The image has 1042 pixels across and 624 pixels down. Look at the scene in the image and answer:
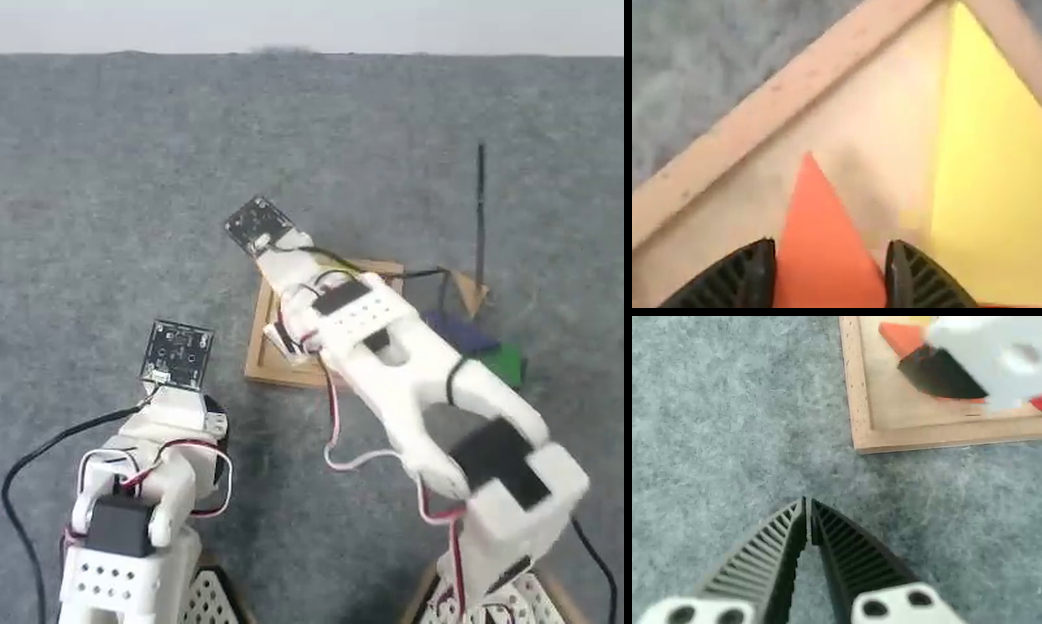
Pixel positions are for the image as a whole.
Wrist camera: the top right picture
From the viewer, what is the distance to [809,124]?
0.438 feet

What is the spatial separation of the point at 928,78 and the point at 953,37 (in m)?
0.011

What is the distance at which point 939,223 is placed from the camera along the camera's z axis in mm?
133

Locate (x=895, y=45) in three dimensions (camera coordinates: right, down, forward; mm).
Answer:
(14, -26, 132)

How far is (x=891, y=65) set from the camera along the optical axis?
0.133 m

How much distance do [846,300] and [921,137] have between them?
0.144 feet

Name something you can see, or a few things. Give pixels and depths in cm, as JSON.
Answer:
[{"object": "square wooden tray", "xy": [738, 119], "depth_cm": 12.8}, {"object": "big yellow triangle", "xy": [1027, 207], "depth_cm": 13.3}]

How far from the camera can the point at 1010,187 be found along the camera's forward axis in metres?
0.132

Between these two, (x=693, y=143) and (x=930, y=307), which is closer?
(x=930, y=307)

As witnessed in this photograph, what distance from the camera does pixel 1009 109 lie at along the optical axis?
5.18 inches

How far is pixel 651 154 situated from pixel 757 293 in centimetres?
4.8

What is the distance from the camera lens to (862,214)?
0.447ft

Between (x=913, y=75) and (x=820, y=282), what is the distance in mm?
54

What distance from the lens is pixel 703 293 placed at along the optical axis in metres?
0.099

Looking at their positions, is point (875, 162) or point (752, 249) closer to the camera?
point (752, 249)

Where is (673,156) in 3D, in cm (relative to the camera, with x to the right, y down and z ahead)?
(-4.0, 0.1, 13.3)

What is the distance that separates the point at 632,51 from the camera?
0.131m
